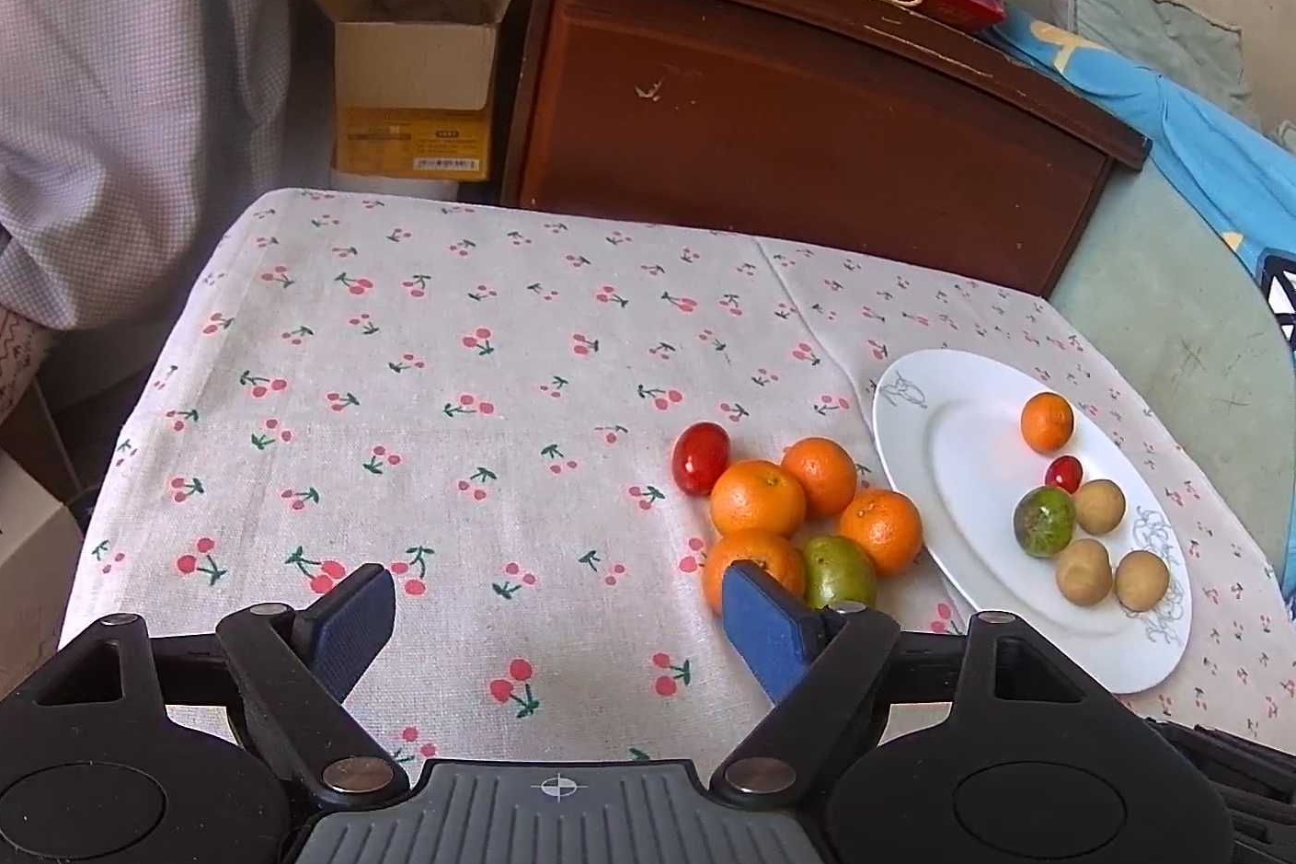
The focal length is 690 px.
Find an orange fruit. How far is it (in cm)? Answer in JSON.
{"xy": [751, 493], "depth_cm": 21.4}
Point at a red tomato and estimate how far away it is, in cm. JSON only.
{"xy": [700, 455], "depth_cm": 23.4}
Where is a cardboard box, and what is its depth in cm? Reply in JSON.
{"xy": [419, 36], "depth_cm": 44.7}
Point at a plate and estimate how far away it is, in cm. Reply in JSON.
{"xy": [946, 409], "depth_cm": 29.6}
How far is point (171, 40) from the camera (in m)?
0.34
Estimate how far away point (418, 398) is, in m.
0.25
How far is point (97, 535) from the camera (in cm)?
17.7
